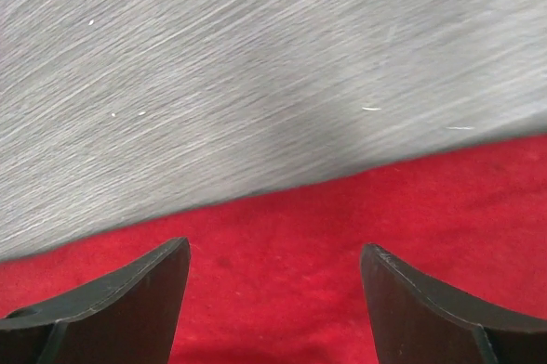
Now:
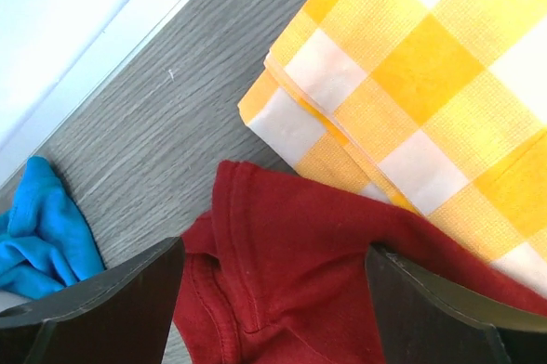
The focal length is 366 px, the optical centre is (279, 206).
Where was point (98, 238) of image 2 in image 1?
out of view
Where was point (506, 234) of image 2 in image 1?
out of view
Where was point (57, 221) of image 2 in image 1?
out of view
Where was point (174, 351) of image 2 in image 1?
out of view
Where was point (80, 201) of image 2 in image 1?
out of view
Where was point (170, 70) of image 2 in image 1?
out of view
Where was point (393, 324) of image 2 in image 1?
on the gripper
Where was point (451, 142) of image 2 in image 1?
out of view
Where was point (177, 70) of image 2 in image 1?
out of view
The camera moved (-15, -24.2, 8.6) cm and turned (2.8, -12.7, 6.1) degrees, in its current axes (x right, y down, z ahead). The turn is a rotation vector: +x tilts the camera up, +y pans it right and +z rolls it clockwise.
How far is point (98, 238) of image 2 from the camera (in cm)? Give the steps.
In image 1: out of view, so can't triangulate
Depth ≈ 22.3 cm
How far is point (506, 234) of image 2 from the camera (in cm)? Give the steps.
In image 1: out of view, so can't triangulate
Depth ≈ 12.2 cm
